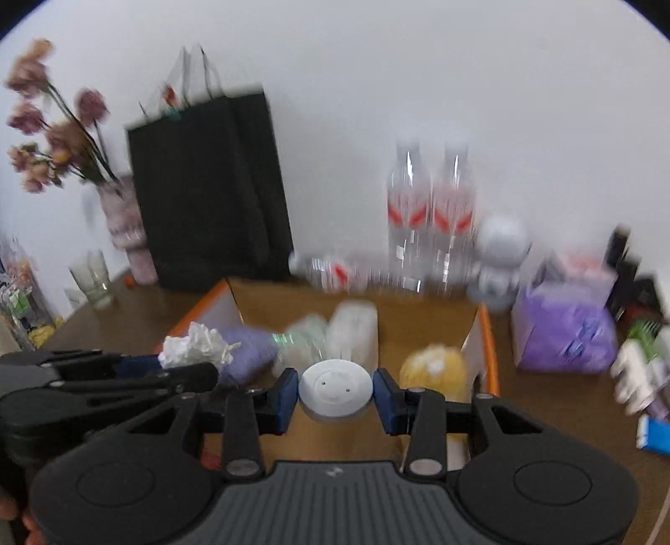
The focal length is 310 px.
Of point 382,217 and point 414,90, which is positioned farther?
point 382,217

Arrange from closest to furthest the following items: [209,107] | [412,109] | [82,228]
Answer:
[209,107] < [412,109] < [82,228]

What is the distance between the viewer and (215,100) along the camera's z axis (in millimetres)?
321

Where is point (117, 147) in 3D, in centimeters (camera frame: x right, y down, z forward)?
(-51.1, -36.1, 52.8)

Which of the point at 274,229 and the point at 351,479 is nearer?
the point at 351,479

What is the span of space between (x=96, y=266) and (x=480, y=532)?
68.9cm

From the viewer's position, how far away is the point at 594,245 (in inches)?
14.66

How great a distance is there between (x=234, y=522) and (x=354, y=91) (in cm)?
47.4

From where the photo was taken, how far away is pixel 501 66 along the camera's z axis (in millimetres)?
283

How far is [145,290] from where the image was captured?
0.558 meters

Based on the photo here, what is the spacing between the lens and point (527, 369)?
31.6 cm

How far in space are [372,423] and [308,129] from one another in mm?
413

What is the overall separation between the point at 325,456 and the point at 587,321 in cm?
33.4

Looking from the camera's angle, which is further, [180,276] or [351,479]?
[180,276]

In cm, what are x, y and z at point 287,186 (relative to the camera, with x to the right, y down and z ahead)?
(-8.1, -19.3, 49.1)

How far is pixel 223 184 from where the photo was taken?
0.389 metres

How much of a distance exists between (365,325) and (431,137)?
28.9cm

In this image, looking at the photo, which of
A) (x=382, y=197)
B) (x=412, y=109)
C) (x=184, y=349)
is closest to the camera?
(x=184, y=349)

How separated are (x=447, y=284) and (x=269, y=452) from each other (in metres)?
0.342

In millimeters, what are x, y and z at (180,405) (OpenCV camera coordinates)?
(-46, 31, 80)

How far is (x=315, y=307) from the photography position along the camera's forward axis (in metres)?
0.382

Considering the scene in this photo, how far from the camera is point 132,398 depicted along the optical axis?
11.1 cm

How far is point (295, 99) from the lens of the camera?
399mm
